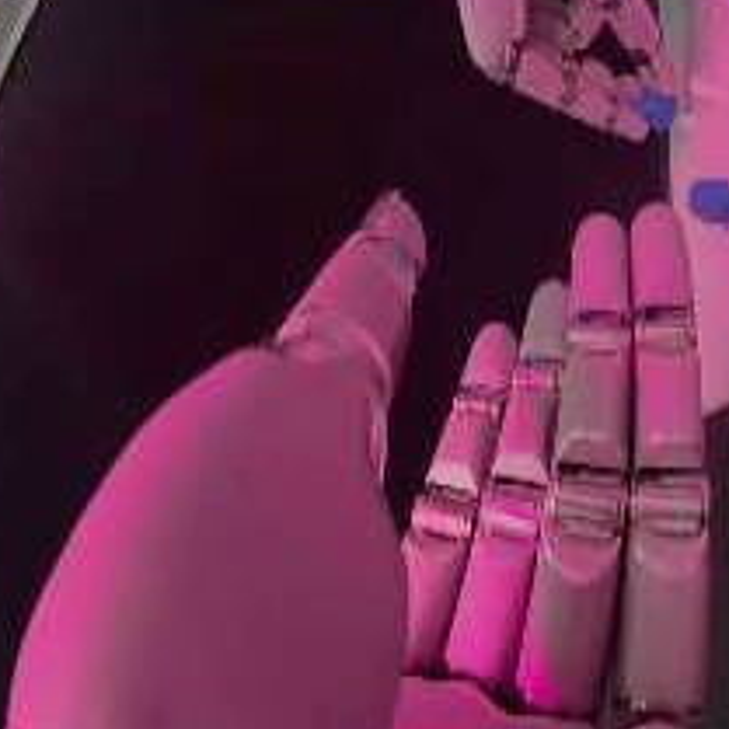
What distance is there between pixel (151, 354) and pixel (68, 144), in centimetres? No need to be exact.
About 55 centimetres, straight-line.
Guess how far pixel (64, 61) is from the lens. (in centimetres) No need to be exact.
It's 103 centimetres away.
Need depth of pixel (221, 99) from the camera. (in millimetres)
Looks like 819 millimetres.
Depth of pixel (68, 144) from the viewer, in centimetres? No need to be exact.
Looks like 93 centimetres.
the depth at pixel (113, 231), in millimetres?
Around 822 millimetres.
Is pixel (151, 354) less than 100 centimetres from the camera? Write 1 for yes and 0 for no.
1
